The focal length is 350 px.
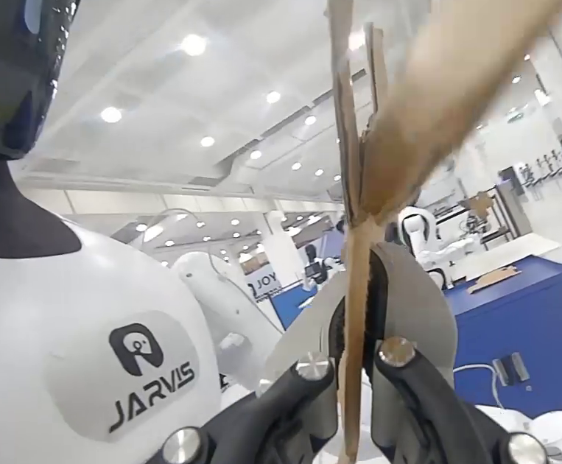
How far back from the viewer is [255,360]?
1.467 feet

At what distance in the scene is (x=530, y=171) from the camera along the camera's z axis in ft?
18.008

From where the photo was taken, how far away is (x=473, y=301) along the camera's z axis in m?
1.263

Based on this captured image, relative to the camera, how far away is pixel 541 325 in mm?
1100

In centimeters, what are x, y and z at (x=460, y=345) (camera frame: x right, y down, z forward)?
(70.3, 42.9, 121.7)

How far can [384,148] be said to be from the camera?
87 mm

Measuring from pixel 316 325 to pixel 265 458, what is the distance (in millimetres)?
40

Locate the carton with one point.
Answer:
(468, 65)

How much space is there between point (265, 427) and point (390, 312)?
46mm

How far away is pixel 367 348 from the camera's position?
9.7cm

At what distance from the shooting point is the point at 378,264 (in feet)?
0.346

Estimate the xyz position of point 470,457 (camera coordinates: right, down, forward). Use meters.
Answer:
(0.035, 0.041, 0.055)

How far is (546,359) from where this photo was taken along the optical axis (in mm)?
1087
